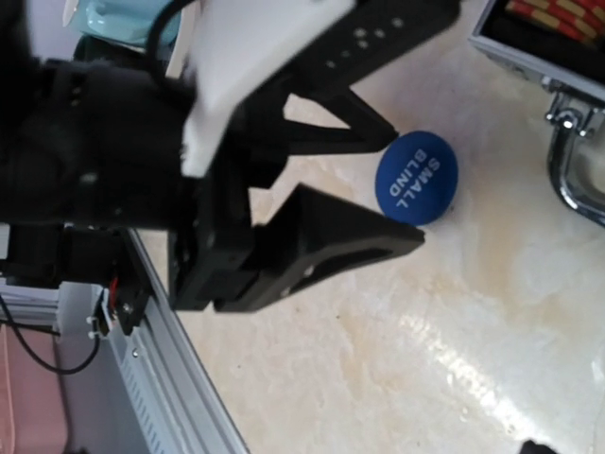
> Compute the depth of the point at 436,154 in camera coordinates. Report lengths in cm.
About 22.4 cm.
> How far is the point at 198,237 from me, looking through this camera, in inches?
About 5.7 in.
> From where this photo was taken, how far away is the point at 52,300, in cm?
About 76.7 cm.
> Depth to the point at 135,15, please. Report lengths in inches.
About 16.9 in.
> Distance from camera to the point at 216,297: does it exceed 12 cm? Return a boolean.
True
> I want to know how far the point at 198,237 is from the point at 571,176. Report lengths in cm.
About 13.6 cm.
